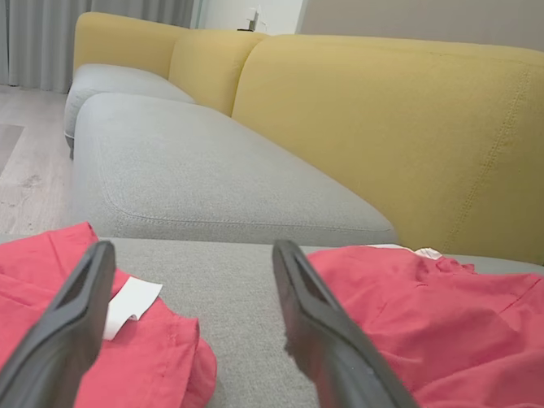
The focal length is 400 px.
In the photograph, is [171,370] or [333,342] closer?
[333,342]

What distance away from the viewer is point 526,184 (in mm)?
757

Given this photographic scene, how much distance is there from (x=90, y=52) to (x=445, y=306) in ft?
9.238

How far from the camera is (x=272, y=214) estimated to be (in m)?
0.652

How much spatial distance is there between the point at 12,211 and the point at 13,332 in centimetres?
111.5

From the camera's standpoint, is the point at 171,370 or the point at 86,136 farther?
the point at 86,136

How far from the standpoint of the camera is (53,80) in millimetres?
3058

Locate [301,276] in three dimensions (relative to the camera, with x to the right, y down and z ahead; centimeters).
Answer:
(0.6, 1.7, 9.2)

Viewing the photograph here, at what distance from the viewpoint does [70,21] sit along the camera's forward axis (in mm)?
2969

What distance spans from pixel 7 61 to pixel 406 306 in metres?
3.572

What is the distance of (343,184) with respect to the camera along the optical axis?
99.2cm

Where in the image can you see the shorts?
(527, 345)

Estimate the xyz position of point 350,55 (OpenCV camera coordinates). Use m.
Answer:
(0.193, -0.373, 1.072)

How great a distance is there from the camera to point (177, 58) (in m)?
2.443

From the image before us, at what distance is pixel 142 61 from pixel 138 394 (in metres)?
2.745

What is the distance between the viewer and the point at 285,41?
141.5 cm

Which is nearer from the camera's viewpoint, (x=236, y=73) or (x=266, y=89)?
(x=266, y=89)

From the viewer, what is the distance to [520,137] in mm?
719
